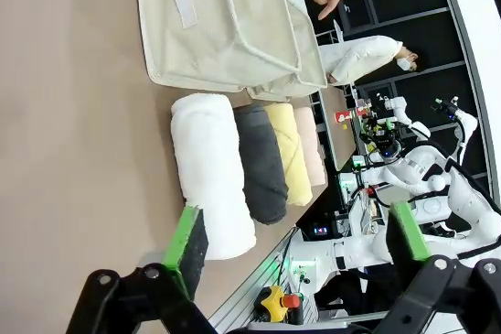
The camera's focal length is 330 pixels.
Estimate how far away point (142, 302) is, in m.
0.085
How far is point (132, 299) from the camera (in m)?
0.084
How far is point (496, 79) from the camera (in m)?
3.403
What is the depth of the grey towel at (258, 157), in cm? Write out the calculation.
Actual span ≈ 20.1 cm
Edge pixels: (247, 106), (272, 222)
Apparent span = sqrt((272 - 247)^2 + (222 - 106)^2) = 119 px
Distance from the camera = focal length * actual span / apparent span = 330 * 20.1 / 119 = 55.7 cm
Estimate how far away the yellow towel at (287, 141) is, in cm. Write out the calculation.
Actual span ≈ 22.1 cm
Edge pixels: (278, 103), (302, 205)
Apparent span = sqrt((302 - 278)^2 + (205 - 103)^2) = 105 px
Distance from the camera = focal length * actual span / apparent span = 330 * 22.1 / 105 = 69.5 cm
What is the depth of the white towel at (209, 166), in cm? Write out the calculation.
Actual span ≈ 20.6 cm
Edge pixels: (197, 94), (226, 258)
Apparent span = sqrt((226 - 197)^2 + (258 - 94)^2) = 167 px
Distance from the camera = focal length * actual span / apparent span = 330 * 20.6 / 167 = 40.7 cm
